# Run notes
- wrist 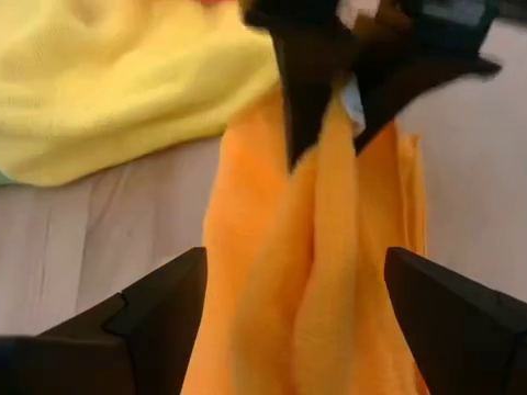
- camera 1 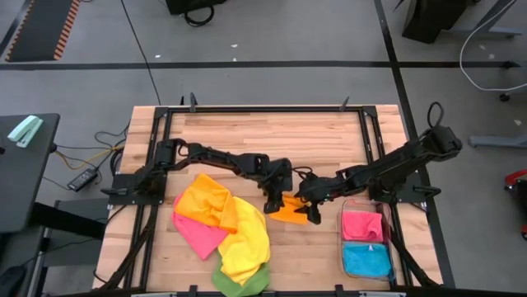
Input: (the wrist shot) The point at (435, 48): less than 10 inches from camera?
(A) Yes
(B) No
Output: (A) Yes
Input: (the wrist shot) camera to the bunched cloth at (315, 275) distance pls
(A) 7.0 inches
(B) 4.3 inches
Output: (B) 4.3 inches
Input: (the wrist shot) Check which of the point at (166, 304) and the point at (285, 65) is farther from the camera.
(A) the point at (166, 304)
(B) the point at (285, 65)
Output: (B) the point at (285, 65)
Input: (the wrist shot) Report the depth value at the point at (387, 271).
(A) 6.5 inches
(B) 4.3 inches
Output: (B) 4.3 inches
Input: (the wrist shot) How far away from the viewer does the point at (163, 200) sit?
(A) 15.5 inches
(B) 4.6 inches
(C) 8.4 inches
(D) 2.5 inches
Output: (C) 8.4 inches
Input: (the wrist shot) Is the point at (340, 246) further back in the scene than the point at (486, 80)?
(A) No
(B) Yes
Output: (A) No
